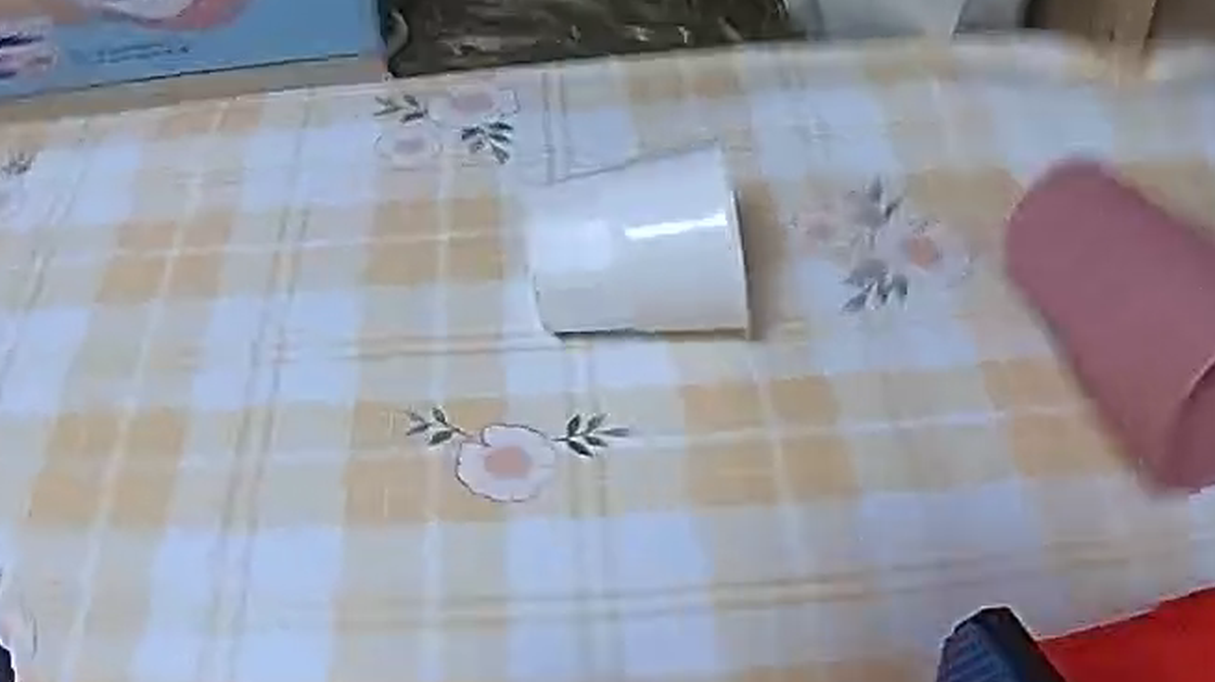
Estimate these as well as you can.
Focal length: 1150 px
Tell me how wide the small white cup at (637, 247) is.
Just about 6.7 centimetres.
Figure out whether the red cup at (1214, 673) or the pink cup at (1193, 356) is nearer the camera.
The nearer one is the red cup.
